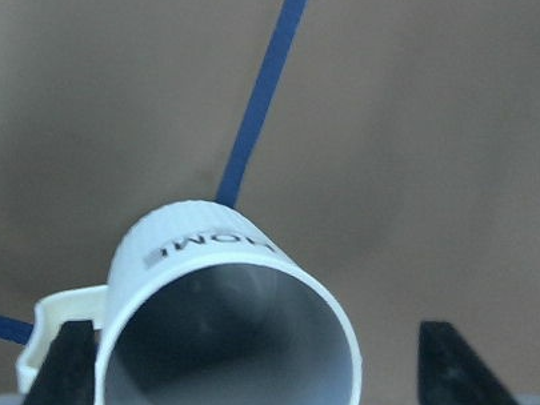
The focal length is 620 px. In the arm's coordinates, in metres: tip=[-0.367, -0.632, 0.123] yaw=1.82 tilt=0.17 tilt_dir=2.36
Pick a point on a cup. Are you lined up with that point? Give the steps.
Cup: pixel (226, 345)
Where the gripper would land: (192, 239)
Offset right in the picture ≈ 0.014 m
Offset up in the picture ≈ -0.050 m
Picture right, in the arm's axes = (cos(yaw), sin(yaw)) = (cos(1.82), sin(1.82)) = (-0.247, 0.969)
Picture up, in the arm's axes = (-sin(yaw), cos(yaw)) = (-0.969, -0.247)
Move = offset right × picture right + offset up × picture up = 0.014 × (-0.247, 0.969) + (-0.050) × (-0.969, -0.247) = (0.045, 0.026) m
Target = tip + move = (-0.367, -0.632) + (0.045, 0.026) = (-0.322, -0.606) m
Distance to move = √(0.045² + 0.026²) = 0.052 m
Lined up (within 0.02 m)? 0.052 ≥ 0.02, so no
